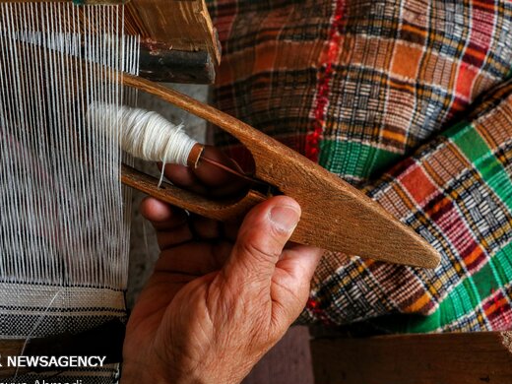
point-to-point distance the white thread spool at pixel column 144, row 134–the spot at pixel column 252, row 59: 193 mm
distance from camera to the white thread spool: 503 mm
the spot at pixel column 442, row 170 depth from viewpoint: 616 mm
